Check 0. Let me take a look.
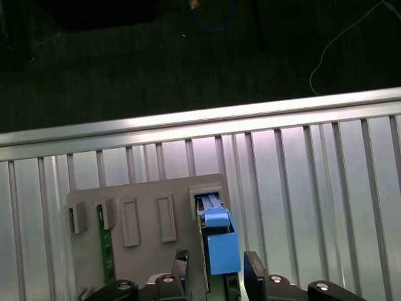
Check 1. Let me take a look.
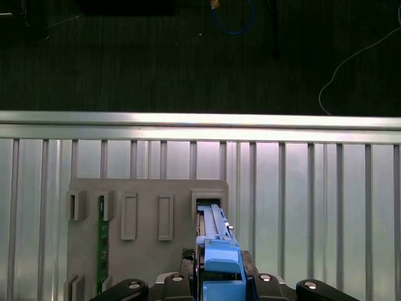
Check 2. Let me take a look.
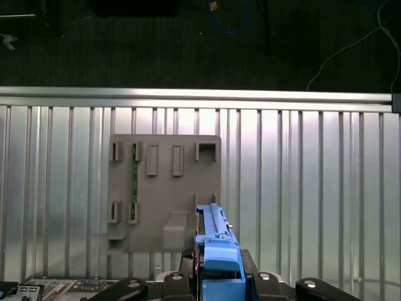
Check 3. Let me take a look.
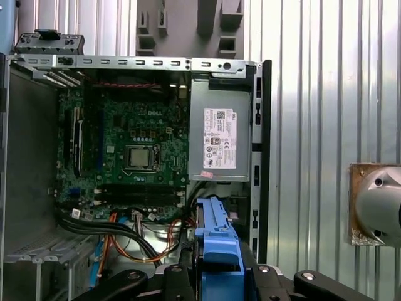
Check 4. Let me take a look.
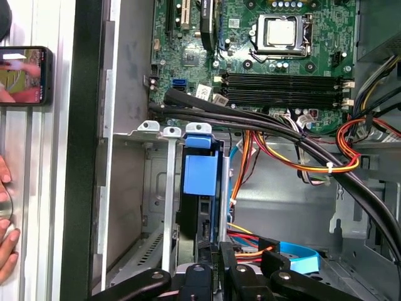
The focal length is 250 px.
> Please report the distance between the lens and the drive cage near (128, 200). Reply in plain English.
From the viewpoint of this photo, the drive cage near (128, 200) is 10.5 inches away.
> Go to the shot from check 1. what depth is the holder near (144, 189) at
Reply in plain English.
The camera is separated from the holder near (144, 189) by 12.5 inches.
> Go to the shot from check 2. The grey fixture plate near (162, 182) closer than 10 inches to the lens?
No
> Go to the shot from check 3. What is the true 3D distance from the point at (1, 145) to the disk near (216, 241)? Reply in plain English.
Taking depth into account, the point at (1, 145) and the disk near (216, 241) are 12.6 inches apart.
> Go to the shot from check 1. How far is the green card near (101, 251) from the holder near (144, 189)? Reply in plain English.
Taking depth into account, the green card near (101, 251) and the holder near (144, 189) are 3.6 inches apart.
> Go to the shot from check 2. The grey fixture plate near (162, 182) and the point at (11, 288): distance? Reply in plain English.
The grey fixture plate near (162, 182) and the point at (11, 288) sit about 10.0 inches from each other.
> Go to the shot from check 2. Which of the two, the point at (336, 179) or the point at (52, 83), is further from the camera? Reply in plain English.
Ranking the point at (336, 179) and the point at (52, 83) by depth, the farther comes out as the point at (52, 83).
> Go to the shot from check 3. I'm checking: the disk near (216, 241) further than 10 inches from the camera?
No
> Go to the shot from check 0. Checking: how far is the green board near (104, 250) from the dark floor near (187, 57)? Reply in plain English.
Measured point to point, the green board near (104, 250) and the dark floor near (187, 57) are 39.8 inches apart.
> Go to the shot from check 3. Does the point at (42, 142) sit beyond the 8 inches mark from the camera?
Yes
